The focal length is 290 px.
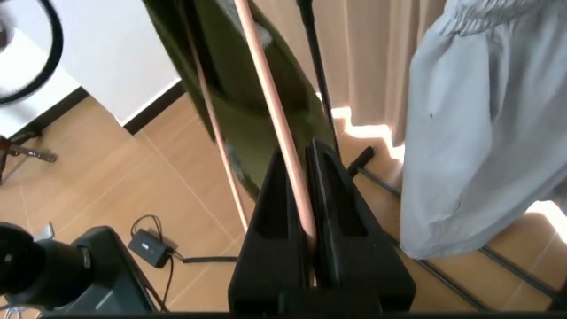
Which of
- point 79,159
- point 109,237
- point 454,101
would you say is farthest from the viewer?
point 79,159

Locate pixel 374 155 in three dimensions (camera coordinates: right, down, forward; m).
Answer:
(0.404, -0.013, 1.230)

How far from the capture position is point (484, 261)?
2.960ft

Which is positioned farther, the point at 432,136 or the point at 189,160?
the point at 189,160

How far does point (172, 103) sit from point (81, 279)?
69.17 inches

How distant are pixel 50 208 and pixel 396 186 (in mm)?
2128

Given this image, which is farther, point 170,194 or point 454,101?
point 170,194

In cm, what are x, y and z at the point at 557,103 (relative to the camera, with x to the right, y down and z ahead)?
(27.2, -5.4, 27.7)

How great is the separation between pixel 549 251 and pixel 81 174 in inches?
96.35

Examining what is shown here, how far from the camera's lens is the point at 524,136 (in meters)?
0.31

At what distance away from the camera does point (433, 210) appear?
0.36 metres

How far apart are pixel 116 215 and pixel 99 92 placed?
77.0cm

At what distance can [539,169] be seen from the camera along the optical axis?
401mm

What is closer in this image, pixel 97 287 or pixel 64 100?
pixel 97 287

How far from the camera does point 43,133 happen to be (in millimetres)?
2390

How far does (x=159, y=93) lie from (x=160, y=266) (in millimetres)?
1222

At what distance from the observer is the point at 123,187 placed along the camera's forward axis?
175.0cm

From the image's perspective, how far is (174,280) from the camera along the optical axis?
4.288 ft

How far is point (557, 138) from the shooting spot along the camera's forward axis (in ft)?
1.11

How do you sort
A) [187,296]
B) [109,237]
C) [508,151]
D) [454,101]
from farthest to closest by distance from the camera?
[187,296] > [109,237] > [508,151] > [454,101]

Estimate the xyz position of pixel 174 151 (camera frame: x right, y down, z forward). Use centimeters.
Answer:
(-64.9, -4.0, 176.4)

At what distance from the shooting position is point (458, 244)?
1.738 feet

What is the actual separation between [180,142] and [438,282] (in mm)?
1515
